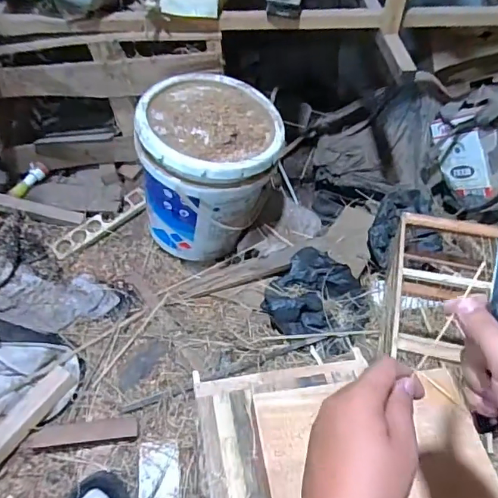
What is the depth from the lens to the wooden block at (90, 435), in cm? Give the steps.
Edge pixels: (31, 440), (137, 426)
Actual size across the view: about 19.8 cm
Size in pixels = sqrt((137 - 31)^2 + (440 - 426)^2) = 107 px
Focal length: about 470 px
Depth = focal length * actual size / size in pixels = 470 * 19.8 / 107 = 87.0 cm
